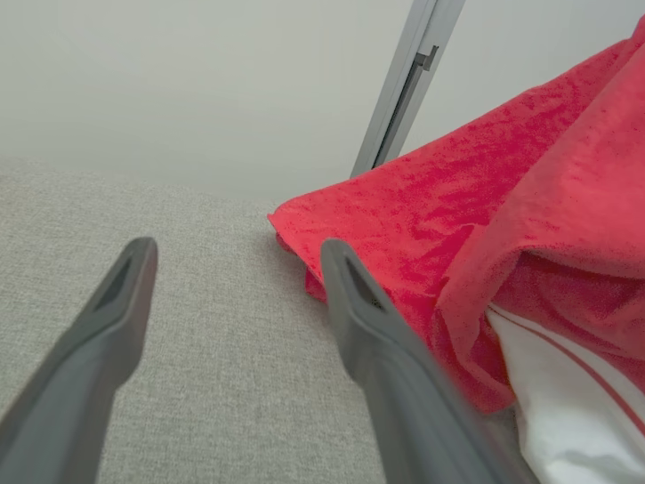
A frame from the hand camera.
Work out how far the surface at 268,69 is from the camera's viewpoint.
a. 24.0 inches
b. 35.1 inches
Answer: a
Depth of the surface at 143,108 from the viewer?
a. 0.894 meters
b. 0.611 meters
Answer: b
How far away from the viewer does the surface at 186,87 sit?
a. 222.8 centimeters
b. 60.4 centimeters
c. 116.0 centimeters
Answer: b
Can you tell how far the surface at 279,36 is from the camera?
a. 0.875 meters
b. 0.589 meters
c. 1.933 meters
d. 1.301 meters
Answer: b
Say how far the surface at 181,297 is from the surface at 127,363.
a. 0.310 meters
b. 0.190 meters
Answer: b
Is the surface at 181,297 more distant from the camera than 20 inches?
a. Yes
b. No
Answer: b
